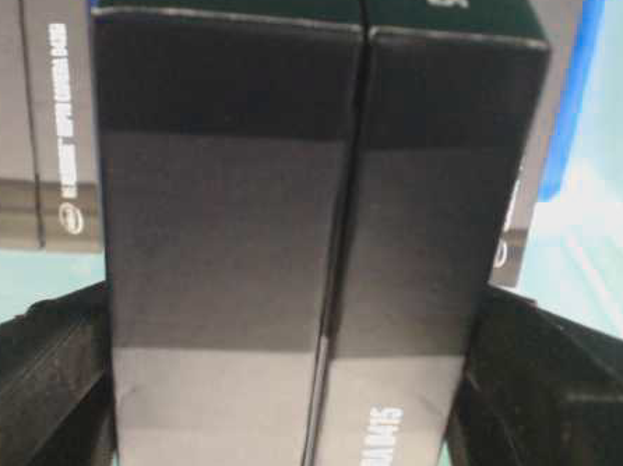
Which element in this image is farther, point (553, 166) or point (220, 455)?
point (553, 166)

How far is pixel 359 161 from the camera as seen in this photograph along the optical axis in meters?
0.107

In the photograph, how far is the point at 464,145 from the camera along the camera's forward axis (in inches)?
4.15

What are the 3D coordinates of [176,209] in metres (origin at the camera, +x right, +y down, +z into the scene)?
(-0.016, -0.003, 0.110)

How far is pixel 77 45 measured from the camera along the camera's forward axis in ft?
0.965

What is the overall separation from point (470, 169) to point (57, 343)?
0.053m

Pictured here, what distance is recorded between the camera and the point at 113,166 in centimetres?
10.4

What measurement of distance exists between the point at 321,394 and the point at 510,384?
3.8cm

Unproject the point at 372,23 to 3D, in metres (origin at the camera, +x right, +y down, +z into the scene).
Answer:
(0.006, -0.022, 0.097)

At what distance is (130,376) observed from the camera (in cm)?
12.9

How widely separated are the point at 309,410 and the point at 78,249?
20.3 centimetres

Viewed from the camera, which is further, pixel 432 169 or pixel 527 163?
pixel 527 163

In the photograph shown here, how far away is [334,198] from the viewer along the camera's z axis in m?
0.111

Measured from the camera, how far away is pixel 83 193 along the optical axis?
0.314 m

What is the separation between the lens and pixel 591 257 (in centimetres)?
36.4

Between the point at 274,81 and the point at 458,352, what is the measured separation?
46 millimetres

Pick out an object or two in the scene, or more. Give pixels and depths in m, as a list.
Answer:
- held box [321, 260]: 0.117 m

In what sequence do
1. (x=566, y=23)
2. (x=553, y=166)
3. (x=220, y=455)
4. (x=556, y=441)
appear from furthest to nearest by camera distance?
(x=553, y=166) → (x=566, y=23) → (x=220, y=455) → (x=556, y=441)
